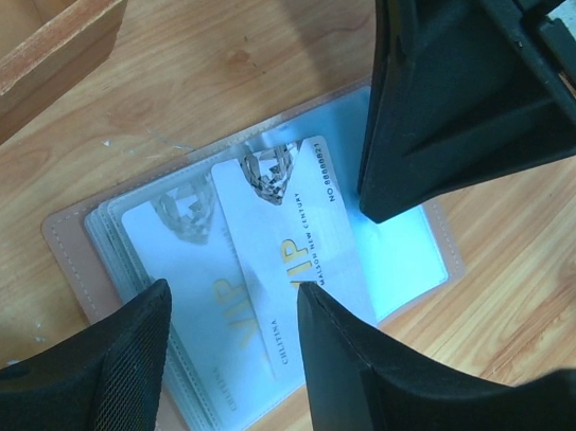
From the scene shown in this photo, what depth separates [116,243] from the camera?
0.483 feet

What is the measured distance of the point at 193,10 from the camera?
0.581ft

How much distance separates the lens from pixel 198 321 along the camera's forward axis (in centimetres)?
15.7

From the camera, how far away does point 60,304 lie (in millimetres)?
151

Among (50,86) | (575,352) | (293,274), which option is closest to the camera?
(50,86)

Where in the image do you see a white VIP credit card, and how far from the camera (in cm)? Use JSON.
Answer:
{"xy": [286, 243], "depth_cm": 17.8}

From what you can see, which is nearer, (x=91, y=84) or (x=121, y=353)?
(x=121, y=353)

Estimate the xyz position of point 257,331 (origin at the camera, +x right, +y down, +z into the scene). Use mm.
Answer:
(-12, 43, 169)

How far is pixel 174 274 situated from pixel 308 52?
11.2cm

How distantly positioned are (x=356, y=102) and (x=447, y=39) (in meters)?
0.071

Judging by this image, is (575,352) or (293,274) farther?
(575,352)

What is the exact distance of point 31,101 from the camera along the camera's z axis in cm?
12.9

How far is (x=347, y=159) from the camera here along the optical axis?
0.197 metres

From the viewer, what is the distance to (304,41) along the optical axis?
20.0 cm

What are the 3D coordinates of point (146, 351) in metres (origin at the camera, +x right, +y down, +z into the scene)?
(-0.035, 0.034, 0.110)

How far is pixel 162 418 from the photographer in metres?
0.166

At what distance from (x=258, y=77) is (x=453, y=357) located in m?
0.164

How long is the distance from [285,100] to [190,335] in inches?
4.08
